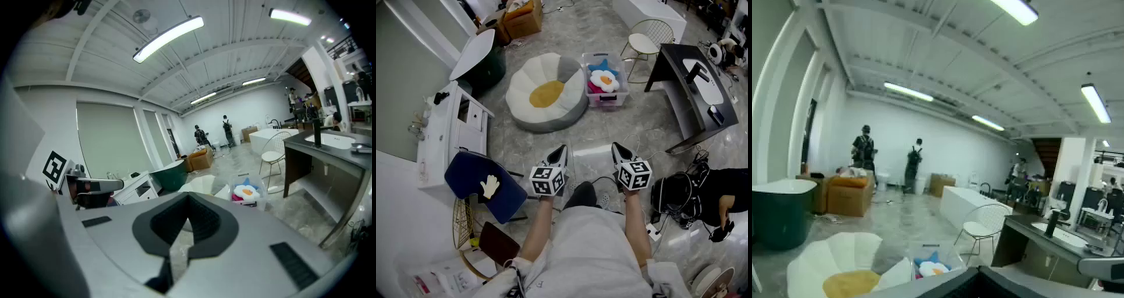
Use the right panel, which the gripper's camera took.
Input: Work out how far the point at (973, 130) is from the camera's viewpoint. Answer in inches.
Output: around 225.8 in
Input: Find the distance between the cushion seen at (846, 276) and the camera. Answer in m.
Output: around 0.816 m
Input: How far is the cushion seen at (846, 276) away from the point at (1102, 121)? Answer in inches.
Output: around 161.5 in
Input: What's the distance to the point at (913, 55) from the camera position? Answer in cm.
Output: around 292.8 cm
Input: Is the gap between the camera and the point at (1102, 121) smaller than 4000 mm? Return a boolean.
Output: true
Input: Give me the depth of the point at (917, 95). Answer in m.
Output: around 3.965 m
